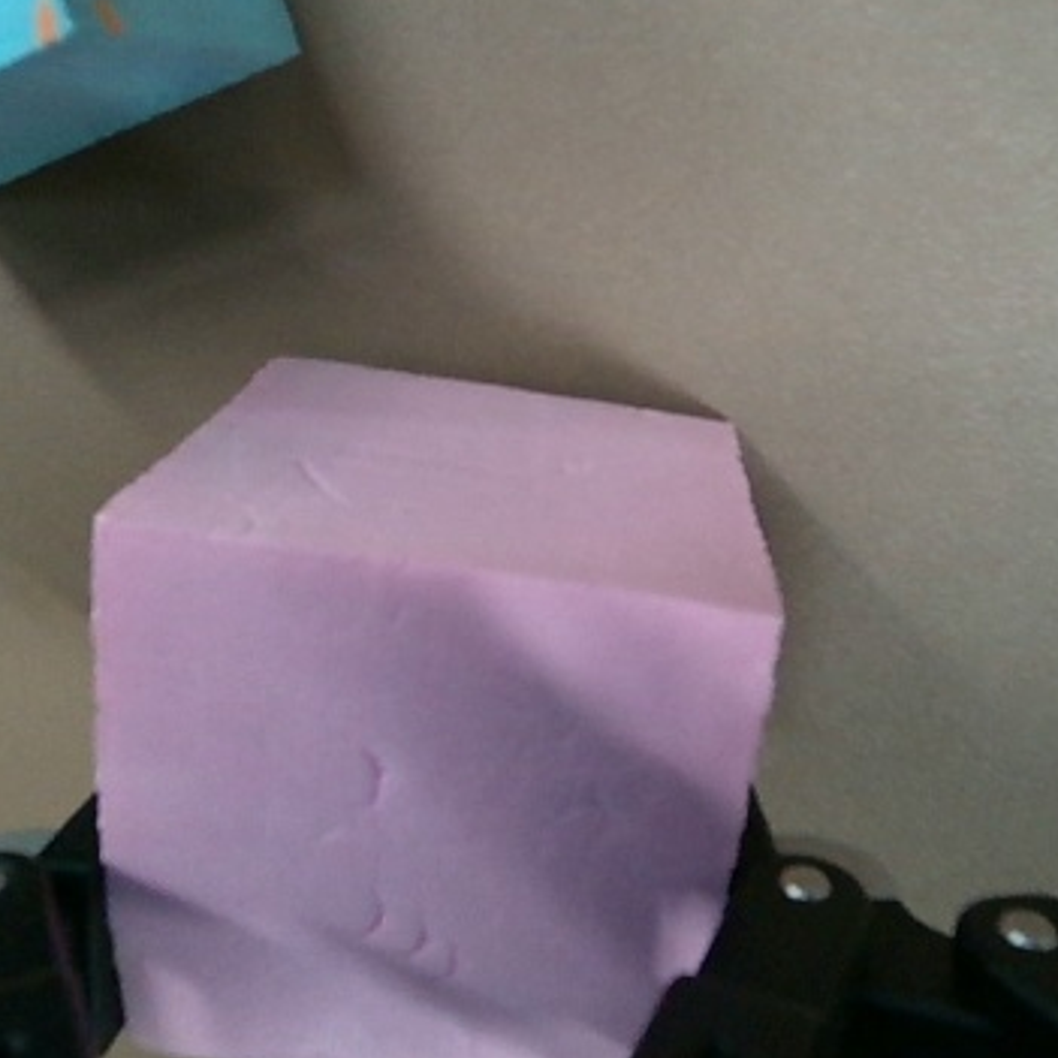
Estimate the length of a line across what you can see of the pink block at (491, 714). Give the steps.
Real size ≈ 6.3 cm
Opposite edges: (100, 714), (764, 714)
Apparent size = 764 - 100 = 664 px
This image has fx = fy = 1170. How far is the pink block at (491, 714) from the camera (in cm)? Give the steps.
Distance = focal length × real size / apparent size = 1170 × 6.3 / 664 = 11.1 cm
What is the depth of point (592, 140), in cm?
15.3
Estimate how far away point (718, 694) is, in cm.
10.5
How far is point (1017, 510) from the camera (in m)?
0.16
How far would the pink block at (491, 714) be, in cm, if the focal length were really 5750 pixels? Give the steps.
Distance = focal length × real size / apparent size = 5750 × 6.3 / 664 = 54.6 cm
